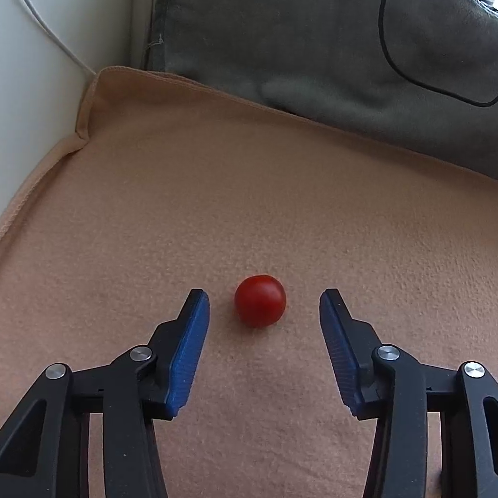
Q1. To get to the grey-green cushion seen at column 318, row 32, what vertical direction in the photo does the small red round fruit seen at column 260, row 301 need to move in?
A1. up

Q2. to bring the grey-green cushion seen at column 318, row 32 to the small red round fruit seen at column 260, row 301, closer to camera or farther from camera?
A2. closer

Q3. Robot gripper fingers open to 0.052 meters: is the small red round fruit seen at column 260, row 301 too wide to fit between them? True or false?
A3. false

